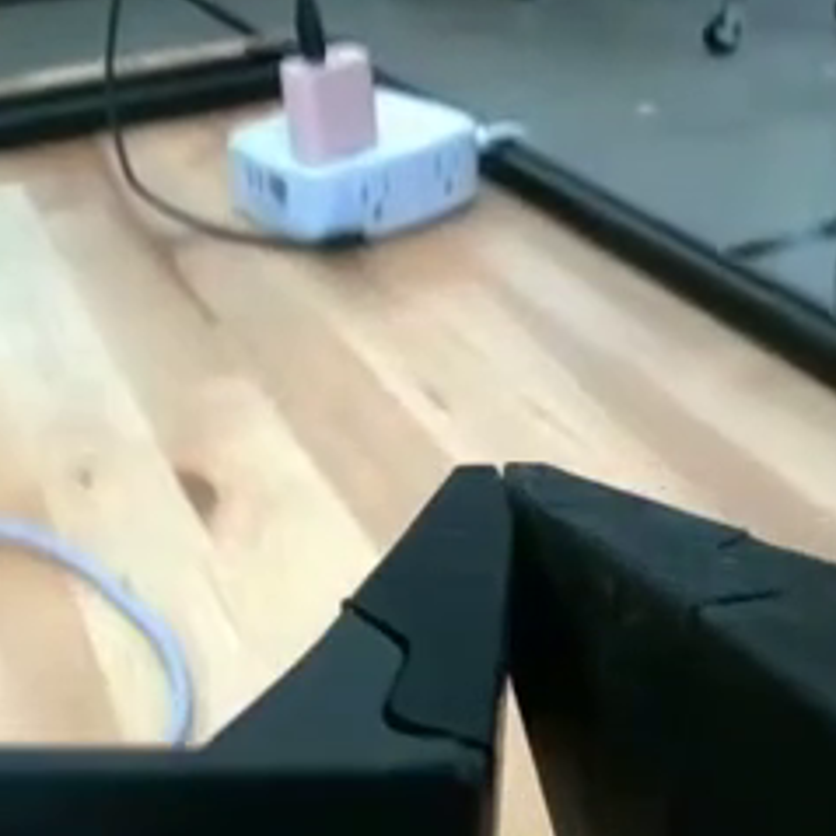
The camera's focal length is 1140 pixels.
Does the pale pink adapter block measure less than 1 in from side to side? Reply YES or NO.

NO.

What distance is the pale pink adapter block from the camera at? Report lengths in inches.

Approx. 21.0 in.

If I drew a straight line from the pale pink adapter block @ (323, 85) to the white power hub @ (362, 197), how long would it be? Report lengths in inches.

Approx. 2.2 in.

